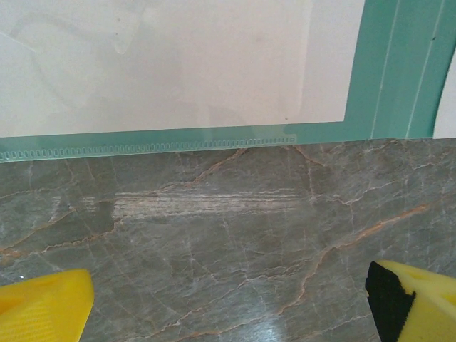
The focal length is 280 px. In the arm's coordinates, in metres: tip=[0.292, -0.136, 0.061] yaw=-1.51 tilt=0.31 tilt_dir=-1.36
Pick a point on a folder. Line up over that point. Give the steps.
Folder: at (399, 71)
Spot straight below the gripper: (198, 204)
Offset right in the picture ~ 0.100 m
Offset up in the picture ~ 0.058 m
Picture right, in the arm's axes = (cos(yaw), sin(yaw)) = (cos(-1.51), sin(-1.51)) = (0.061, -0.998)
Picture up, in the arm's axes = (-sin(yaw), cos(yaw)) = (0.998, 0.061)
Move = offset right * picture right + offset up * picture up = 0.100 * (0.061, -0.998) + 0.058 * (0.998, 0.061) = (0.064, -0.096) m
Goal = tip + move = (0.292, -0.136) + (0.064, -0.096) = (0.356, -0.232) m
Distance to move = sqrt(0.064**2 + (-0.096)**2) = 0.115 m
Lined up already (within 0.02 m)? 0.115 >= 0.02, so no
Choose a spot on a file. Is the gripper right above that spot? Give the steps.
File: at (178, 64)
Spot straight below the gripper: (198, 204)
Offset right in the picture ~ -0.004 m
Offset up in the picture ~ 0.064 m
Picture right, in the arm's axes = (cos(yaw), sin(yaw)) = (cos(-1.51), sin(-1.51)) = (0.061, -0.998)
Picture up, in the arm's axes = (-sin(yaw), cos(yaw)) = (0.998, 0.061)
Move = offset right * picture right + offset up * picture up = -0.004 * (0.061, -0.998) + 0.064 * (0.998, 0.061) = (0.064, 0.008) m
Goal = tip + move = (0.292, -0.136) + (0.064, 0.008) = (0.356, -0.128) m
Distance to move = sqrt(0.064**2 + 0.008**2) = 0.064 m
Lined up (within 0.02 m)? 0.064 >= 0.02, so no
